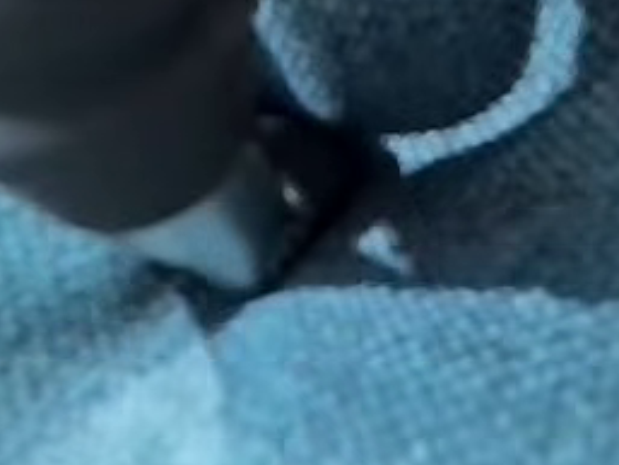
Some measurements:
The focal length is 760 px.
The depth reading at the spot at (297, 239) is 9.3 cm.
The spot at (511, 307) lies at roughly 8.1 cm from the camera.
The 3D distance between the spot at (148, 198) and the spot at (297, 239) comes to 2.2 cm.
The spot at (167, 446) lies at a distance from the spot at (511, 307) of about 4.4 cm.
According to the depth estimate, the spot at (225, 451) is 9.1 cm from the camera.
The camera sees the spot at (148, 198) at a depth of 7.7 cm.
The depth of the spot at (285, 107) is 9.2 cm.
